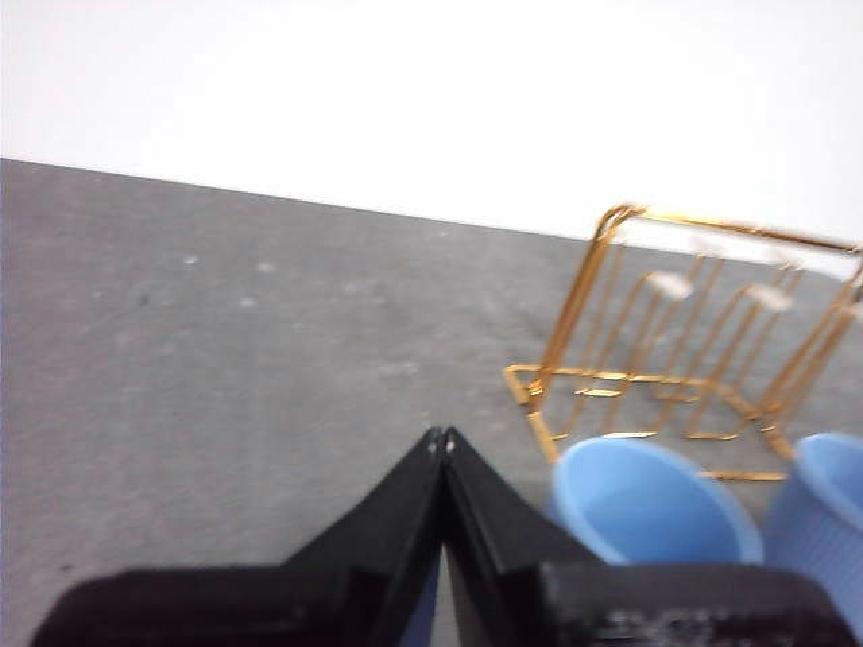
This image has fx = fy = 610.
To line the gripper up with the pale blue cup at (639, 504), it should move 9.5 cm right and 11.4 cm down.
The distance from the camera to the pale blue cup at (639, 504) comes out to 29.6 cm.
